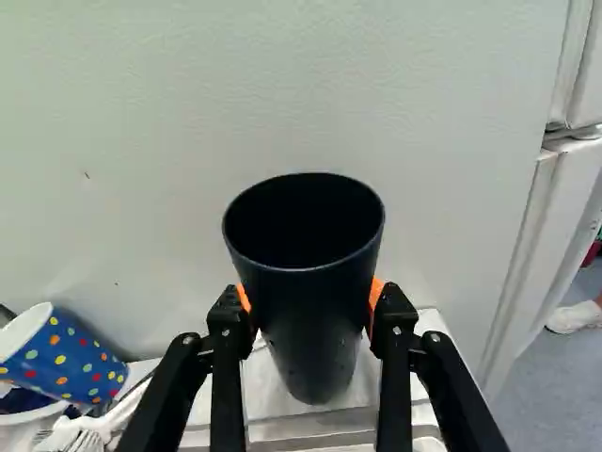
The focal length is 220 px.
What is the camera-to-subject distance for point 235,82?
0.148 m

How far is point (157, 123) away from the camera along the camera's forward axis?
163 mm

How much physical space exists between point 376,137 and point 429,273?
0.527 ft

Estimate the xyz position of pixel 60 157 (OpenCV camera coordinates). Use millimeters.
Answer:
(-201, -63, 176)

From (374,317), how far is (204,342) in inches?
3.70

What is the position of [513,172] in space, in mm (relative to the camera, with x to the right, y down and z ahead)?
(172, -53, 187)

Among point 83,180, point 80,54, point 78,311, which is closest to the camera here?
point 80,54

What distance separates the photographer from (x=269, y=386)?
0.259 meters

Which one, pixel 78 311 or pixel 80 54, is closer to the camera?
pixel 80 54

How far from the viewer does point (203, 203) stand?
0.200m

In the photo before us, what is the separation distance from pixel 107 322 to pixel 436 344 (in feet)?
1.302

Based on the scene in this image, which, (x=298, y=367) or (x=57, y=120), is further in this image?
(x=57, y=120)

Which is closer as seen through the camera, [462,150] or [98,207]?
[462,150]

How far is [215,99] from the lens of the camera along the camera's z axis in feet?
0.504

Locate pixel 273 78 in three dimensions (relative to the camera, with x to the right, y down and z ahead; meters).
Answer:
(-0.024, -0.103, 0.146)

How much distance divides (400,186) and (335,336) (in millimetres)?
141

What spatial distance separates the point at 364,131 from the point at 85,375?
0.425 meters

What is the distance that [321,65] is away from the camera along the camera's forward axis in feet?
0.466

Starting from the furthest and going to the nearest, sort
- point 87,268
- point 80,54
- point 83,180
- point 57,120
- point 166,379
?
point 87,268, point 83,180, point 57,120, point 80,54, point 166,379

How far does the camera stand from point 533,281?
0.264 meters

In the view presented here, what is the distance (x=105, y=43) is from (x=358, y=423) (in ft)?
1.153

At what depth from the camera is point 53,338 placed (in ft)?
0.817

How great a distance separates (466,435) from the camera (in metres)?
0.080
